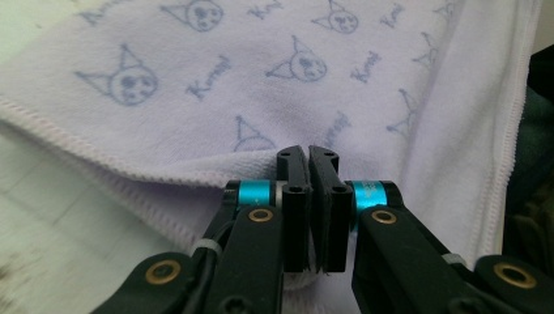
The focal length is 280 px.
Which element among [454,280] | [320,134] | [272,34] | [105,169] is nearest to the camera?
[454,280]

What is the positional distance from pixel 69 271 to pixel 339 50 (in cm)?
16.0

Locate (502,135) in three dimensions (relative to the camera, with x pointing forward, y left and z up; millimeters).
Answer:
(162, -130, 12)

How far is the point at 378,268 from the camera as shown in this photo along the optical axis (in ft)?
0.202

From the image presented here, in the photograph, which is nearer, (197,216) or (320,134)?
(197,216)

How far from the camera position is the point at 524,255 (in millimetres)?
223

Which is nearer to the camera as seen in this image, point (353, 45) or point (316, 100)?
point (316, 100)

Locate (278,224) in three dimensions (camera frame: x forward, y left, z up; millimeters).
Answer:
(67, 0, -16)

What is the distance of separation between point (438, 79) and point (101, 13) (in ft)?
0.583

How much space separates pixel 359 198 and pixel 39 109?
0.335 ft

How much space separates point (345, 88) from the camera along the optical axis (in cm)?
14.2

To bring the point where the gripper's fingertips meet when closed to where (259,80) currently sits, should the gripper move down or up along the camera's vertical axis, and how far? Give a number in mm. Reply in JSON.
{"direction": "up", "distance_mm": 42}

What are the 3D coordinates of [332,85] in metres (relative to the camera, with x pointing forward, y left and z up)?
(0.140, -0.027, 0.035)

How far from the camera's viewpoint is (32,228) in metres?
0.105

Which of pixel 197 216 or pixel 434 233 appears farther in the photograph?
pixel 434 233

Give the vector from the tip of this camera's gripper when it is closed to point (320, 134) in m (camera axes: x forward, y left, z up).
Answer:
(0.009, -0.009, 0.017)

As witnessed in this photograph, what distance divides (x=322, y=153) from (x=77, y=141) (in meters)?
0.078

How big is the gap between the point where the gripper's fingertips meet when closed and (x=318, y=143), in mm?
17

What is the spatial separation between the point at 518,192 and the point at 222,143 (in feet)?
0.984

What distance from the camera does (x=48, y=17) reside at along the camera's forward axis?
153 millimetres

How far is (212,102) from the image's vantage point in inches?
4.53

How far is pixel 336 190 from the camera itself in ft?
0.256

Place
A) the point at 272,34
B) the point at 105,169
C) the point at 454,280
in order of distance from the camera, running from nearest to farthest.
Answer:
the point at 454,280, the point at 105,169, the point at 272,34

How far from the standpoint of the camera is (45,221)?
107 millimetres

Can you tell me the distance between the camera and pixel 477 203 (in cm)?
14.0

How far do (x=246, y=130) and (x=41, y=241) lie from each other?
86 millimetres

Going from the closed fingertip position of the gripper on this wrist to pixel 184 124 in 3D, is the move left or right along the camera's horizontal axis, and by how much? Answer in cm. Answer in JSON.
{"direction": "left", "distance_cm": 4.4}
